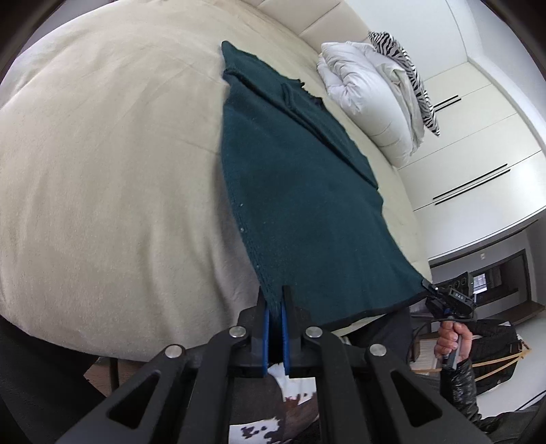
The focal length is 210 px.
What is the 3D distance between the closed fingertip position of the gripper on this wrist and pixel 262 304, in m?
0.034

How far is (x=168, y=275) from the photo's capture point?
0.114 metres

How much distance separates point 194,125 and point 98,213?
0.383 feet

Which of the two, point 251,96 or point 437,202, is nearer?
point 251,96

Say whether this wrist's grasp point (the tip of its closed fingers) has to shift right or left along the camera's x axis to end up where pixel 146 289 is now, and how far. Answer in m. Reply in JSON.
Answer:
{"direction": "left", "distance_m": 0.072}

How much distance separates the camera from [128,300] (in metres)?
0.092

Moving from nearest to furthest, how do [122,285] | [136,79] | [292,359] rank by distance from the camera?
[292,359]
[122,285]
[136,79]

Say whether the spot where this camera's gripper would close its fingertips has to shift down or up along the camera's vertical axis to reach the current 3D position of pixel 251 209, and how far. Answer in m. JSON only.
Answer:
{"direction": "up", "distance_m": 0.056}

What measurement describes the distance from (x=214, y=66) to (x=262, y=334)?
32.5 cm

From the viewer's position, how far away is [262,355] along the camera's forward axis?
0.225 feet

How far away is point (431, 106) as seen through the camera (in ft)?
1.960

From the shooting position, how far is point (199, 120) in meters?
0.168

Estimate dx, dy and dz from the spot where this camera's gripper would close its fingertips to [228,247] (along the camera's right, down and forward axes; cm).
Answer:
(-3.3, -2.6, 2.1)

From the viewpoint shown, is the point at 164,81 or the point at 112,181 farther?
the point at 164,81

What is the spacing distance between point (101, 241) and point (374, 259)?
350 mm

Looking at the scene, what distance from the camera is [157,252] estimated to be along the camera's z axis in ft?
0.372

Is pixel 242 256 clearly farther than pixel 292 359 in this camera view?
Yes

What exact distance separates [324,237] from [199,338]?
173 mm

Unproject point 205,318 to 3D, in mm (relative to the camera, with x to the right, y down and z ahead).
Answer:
(-43, 53, 121)

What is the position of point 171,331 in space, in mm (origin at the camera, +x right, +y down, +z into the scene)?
(-60, 56, 103)

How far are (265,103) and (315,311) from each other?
276mm

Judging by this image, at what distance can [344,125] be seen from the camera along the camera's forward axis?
563 millimetres

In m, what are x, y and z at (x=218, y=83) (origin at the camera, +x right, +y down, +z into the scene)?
(-0.070, -0.193, 0.209)

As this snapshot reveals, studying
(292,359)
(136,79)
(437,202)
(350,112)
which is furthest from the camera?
(437,202)

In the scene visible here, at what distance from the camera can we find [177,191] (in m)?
0.135

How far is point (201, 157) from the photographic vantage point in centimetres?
15.8

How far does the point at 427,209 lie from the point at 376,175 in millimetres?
1388
